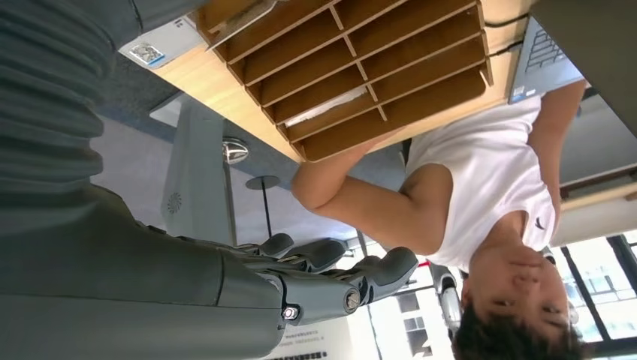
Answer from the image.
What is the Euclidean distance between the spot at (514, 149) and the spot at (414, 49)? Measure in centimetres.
49.7cm
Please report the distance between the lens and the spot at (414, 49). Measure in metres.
0.274m
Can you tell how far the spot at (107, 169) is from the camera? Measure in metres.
2.073m
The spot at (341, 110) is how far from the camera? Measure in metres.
0.316m
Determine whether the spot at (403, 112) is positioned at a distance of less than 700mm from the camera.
yep
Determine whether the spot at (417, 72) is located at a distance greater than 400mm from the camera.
nope
